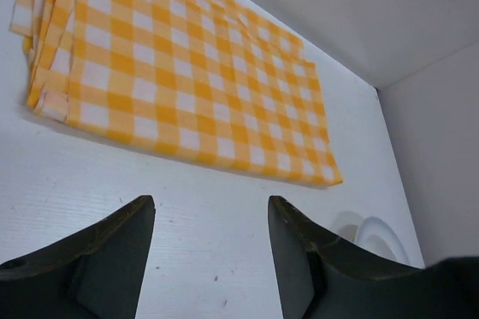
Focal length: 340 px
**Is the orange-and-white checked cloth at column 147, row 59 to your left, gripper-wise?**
yes

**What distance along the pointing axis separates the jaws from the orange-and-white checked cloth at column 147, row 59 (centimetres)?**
24.9 centimetres

